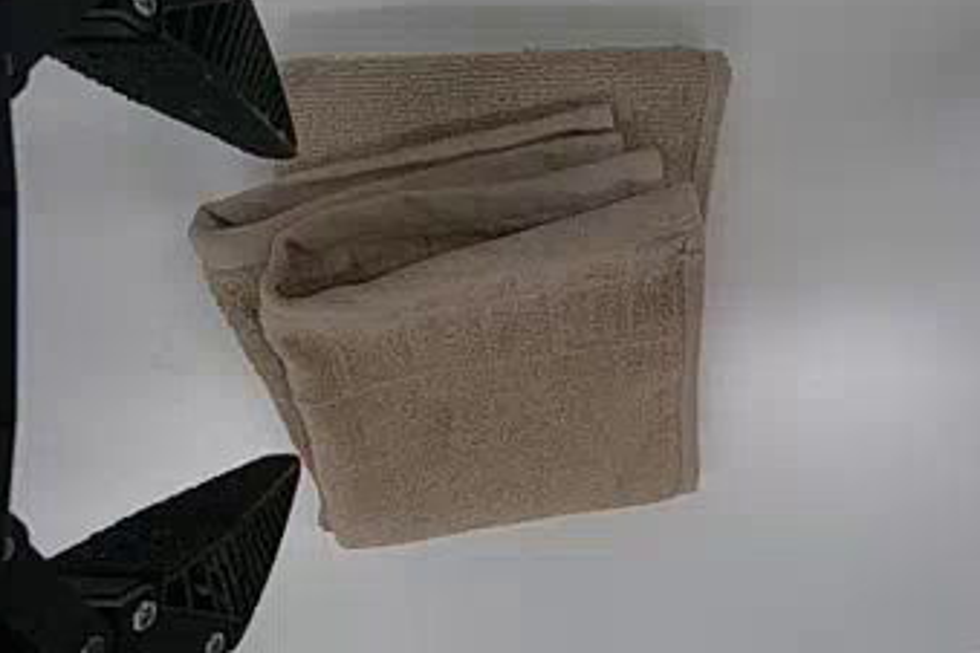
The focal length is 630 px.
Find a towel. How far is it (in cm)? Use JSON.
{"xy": [452, 273], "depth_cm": 23.5}
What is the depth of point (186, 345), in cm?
28.1
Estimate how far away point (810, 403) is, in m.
0.342
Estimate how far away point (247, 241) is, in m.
0.234
